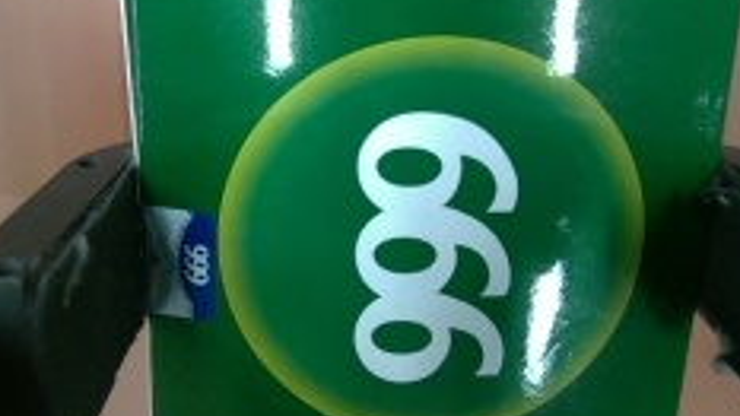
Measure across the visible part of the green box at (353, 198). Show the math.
Physical size ≈ 6.7 cm
Endpoints: (144, 198), (697, 198)
Size in pixels = 697 − 144 = 553 px
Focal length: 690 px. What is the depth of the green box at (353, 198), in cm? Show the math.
Distance from the camera = focal length × physical size / size in pixels = 690 × 6.7 / 553 = 8.4 cm
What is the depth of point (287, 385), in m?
0.087
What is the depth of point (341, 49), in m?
0.077
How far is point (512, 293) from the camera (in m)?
0.083
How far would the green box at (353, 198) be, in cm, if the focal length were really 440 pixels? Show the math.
Distance from the camera = focal length × physical size / size in pixels = 440 × 6.7 / 553 = 5.3 cm
